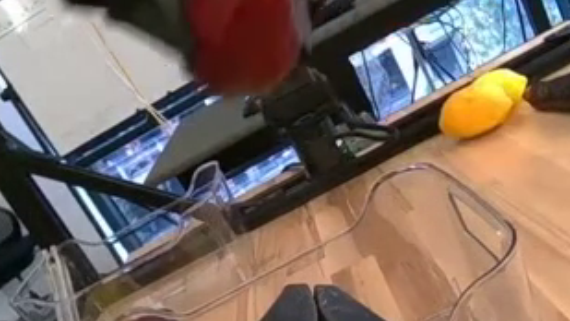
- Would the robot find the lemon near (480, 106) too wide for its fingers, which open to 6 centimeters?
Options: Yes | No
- Yes
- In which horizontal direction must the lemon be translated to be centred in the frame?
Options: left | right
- left
